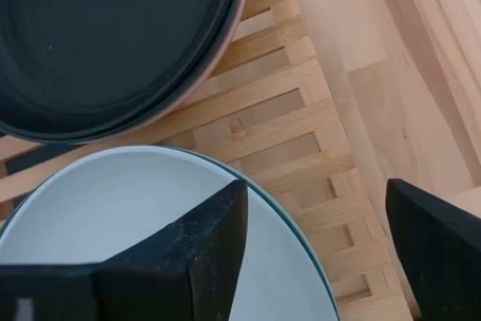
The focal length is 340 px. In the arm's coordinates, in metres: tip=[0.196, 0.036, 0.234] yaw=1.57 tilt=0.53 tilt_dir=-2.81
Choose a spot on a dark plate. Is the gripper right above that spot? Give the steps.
Dark plate: pixel (91, 16)
Going straight down, the gripper lands at: (336, 188)
Offset right in the picture ≈ -0.142 m
Offset up in the picture ≈ 0.101 m
Picture right, in the arm's axes = (cos(yaw), sin(yaw)) = (cos(1.57), sin(1.57)) = (0.001, 1.000)
Picture up, in the arm's axes = (-sin(yaw), cos(yaw)) = (-1.000, 0.001)
Move = offset right * picture right + offset up * picture up = -0.142 * (0.001, 1.000) + 0.101 * (-1.000, 0.001) = (-0.101, -0.142) m
Target = tip + move = (0.196, 0.036) + (-0.101, -0.142) = (0.095, -0.106) m
Length of the move = sqrt((-0.101)^2 + (-0.142)^2) = 0.174 m
Lined up (within 0.02 m)? 0.174 >= 0.02, so no
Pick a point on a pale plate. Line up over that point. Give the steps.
Pale plate: pixel (114, 197)
Going straight down, the gripper lands at: (336, 188)
Offset right in the picture ≈ -0.111 m
Offset up in the picture ≈ -0.005 m
Picture right, in the arm's axes = (cos(yaw), sin(yaw)) = (cos(1.57), sin(1.57)) = (0.001, 1.000)
Picture up, in the arm's axes = (-sin(yaw), cos(yaw)) = (-1.000, 0.001)
Move = offset right * picture right + offset up * picture up = -0.111 * (0.001, 1.000) + (-0.005) * (-1.000, 0.001) = (0.005, -0.111) m
Target = tip + move = (0.196, 0.036) + (0.005, -0.111) = (0.201, -0.075) m
Length of the move = sqrt(0.005^2 + (-0.111)^2) = 0.111 m
Already lined up (within 0.02 m)? 0.111 >= 0.02, so no
